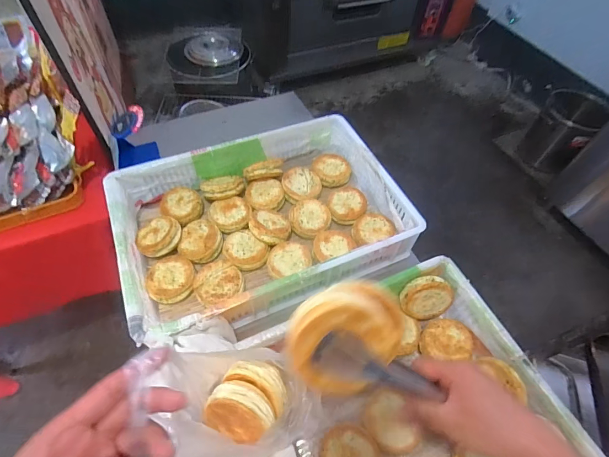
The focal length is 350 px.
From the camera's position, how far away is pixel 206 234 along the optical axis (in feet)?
2.581

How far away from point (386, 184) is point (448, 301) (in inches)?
11.22

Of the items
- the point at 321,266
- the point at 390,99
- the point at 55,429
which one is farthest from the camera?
the point at 390,99

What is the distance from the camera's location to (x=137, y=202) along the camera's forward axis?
85.3 centimetres

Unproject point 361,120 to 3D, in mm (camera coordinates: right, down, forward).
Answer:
(409, -769, 2472)

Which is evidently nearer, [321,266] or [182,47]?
[321,266]

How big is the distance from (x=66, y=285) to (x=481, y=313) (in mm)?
1448

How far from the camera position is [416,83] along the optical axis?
256.0 cm

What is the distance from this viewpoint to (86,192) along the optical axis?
1.025 meters

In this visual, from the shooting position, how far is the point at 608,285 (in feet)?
5.325

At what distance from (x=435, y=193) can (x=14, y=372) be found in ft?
7.259

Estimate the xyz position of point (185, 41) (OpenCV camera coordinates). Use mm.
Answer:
(-632, -993, 1873)

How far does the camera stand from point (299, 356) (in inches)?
12.22

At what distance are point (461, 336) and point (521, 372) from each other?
0.366 feet

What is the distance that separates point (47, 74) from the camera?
1070mm

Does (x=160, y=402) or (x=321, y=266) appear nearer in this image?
(x=160, y=402)

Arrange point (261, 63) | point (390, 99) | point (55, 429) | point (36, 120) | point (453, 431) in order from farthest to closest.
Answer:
point (390, 99), point (261, 63), point (36, 120), point (453, 431), point (55, 429)

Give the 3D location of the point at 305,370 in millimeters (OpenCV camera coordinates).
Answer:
(1, 128, 316)

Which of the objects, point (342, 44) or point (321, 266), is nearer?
point (321, 266)

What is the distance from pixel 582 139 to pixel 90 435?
2543mm

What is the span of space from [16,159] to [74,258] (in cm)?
42.3

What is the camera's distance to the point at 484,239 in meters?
1.958

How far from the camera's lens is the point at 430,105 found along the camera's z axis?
241.9 centimetres
